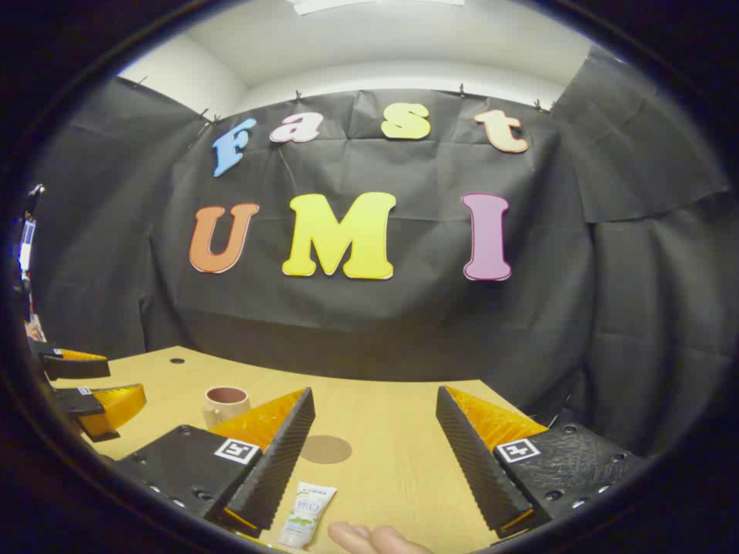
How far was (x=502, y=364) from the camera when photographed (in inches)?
25.40

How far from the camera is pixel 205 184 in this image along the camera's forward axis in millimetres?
894

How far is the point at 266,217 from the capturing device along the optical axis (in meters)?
0.822

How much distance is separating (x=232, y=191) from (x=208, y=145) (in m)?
0.507

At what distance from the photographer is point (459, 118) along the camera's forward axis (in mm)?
781

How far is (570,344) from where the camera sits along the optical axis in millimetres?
593

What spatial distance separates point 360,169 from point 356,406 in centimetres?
84.0

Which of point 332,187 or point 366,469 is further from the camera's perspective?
point 332,187

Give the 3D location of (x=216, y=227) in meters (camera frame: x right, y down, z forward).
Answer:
(-0.623, -0.232, 0.848)

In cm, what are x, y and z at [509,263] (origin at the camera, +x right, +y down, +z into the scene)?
(41.4, -4.8, 65.2)

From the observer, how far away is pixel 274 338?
74.2 centimetres

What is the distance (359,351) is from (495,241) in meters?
0.548

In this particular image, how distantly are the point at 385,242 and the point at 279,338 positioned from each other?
1.580ft

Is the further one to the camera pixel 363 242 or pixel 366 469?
pixel 363 242

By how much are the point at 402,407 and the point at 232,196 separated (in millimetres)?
1040

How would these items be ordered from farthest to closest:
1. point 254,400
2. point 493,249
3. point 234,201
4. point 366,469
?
point 234,201, point 493,249, point 254,400, point 366,469

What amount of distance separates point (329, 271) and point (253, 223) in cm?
37.5

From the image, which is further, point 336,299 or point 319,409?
point 336,299

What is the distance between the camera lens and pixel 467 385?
627mm

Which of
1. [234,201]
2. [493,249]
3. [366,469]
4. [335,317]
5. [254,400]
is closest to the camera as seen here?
[366,469]

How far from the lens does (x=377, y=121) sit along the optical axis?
2.739ft

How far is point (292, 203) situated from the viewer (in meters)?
0.813

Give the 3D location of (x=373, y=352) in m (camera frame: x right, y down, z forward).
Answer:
(0.012, 0.258, 0.713)
